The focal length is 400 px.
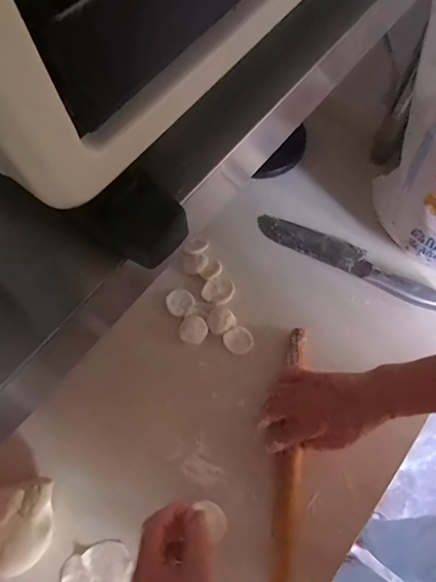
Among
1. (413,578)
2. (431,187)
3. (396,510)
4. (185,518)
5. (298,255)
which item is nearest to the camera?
(185,518)

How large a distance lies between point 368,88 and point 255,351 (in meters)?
0.427

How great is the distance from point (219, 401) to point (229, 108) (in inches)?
15.17

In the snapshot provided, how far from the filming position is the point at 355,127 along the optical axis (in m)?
0.639

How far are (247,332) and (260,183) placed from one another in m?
0.242

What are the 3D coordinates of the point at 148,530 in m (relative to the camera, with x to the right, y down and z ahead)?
(-0.063, 0.217, 0.359)

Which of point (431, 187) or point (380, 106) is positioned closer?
point (431, 187)

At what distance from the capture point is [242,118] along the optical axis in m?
0.530

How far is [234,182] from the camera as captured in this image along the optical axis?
2.038ft

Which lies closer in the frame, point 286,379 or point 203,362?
point 286,379

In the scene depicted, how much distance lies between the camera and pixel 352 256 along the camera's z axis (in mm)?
576

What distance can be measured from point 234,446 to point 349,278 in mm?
280

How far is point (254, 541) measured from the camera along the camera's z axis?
0.452 m

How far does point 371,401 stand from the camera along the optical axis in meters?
0.426

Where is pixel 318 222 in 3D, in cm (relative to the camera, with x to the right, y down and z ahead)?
(15.5, -10.6, 61.0)

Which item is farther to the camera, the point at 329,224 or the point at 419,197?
the point at 329,224

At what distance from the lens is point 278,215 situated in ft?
2.015

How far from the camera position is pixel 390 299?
556mm

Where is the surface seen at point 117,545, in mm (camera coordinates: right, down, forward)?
(-117, 295, 460)

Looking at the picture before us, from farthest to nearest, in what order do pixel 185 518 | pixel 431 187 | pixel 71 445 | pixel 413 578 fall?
1. pixel 413 578
2. pixel 71 445
3. pixel 431 187
4. pixel 185 518

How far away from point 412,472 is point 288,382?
103.2 centimetres

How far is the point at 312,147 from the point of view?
0.674 metres

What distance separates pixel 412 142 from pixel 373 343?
0.265m
